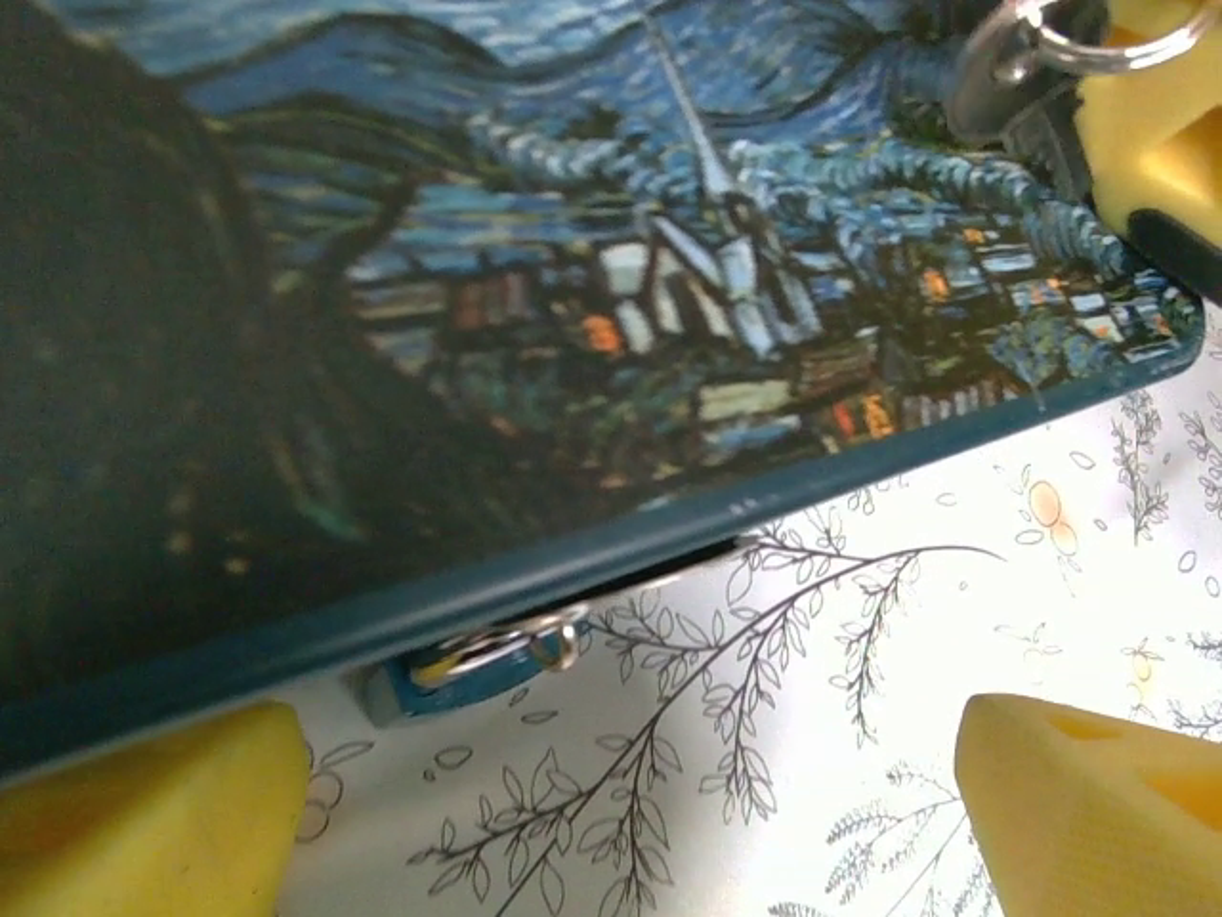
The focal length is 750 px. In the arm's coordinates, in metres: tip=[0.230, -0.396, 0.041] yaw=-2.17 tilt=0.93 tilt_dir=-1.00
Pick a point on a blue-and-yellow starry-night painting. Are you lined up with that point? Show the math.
Blue-and-yellow starry-night painting: pixel (392, 291)
Where the gripper would land if lowered straight down: (557, 736)
Offset right in the image ~ -0.041 m
Offset up in the image ~ 0.026 m
Image right, in the arm's axes = (cos(yaw), sin(yaw)) = (cos(-2.17), sin(-2.17)) = (-0.564, -0.826)
Image up, in the arm's axes = (-sin(yaw), cos(yaw)) = (0.826, -0.564)
Move = offset right * image right + offset up * image up = -0.041 * (-0.564, -0.826) + 0.026 * (0.826, -0.564) = (0.045, 0.019) m
Goal = tip + move = (0.230, -0.396) + (0.045, 0.019) = (0.275, -0.377) m
Distance to move = sqrt(0.045**2 + 0.019**2) = 0.049 m
Lined up (within 0.02 m)? 0.049 >= 0.02, so no
